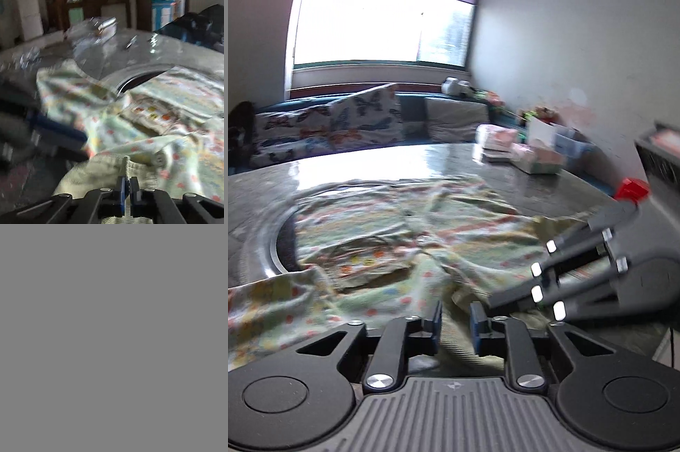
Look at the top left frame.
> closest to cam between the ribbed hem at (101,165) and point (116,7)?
The ribbed hem at (101,165).
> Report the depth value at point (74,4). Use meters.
2.929 m.
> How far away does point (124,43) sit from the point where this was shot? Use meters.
0.611 m.
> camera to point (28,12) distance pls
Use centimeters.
360.5 cm.
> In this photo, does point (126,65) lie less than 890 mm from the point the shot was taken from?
Yes.
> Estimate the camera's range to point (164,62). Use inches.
18.2 in.
